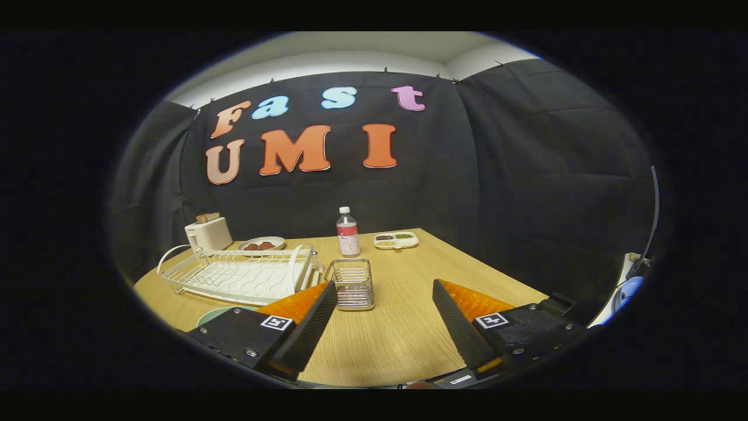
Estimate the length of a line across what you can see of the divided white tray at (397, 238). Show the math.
True span ≈ 15.9 cm
Edge pixels: (374, 240), (419, 240)
Span in pixels = 419 - 374 = 45 px
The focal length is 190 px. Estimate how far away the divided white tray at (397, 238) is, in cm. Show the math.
Depth = focal length · true span / span in pixels = 190 · 15.9 / 45 = 67.1 cm
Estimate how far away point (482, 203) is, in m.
0.866
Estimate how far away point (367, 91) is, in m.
0.743
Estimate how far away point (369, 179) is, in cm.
84.2
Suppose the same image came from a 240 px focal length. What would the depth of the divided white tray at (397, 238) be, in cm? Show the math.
Depth = focal length · true span / span in pixels = 240 · 15.9 / 45 = 84.8 cm
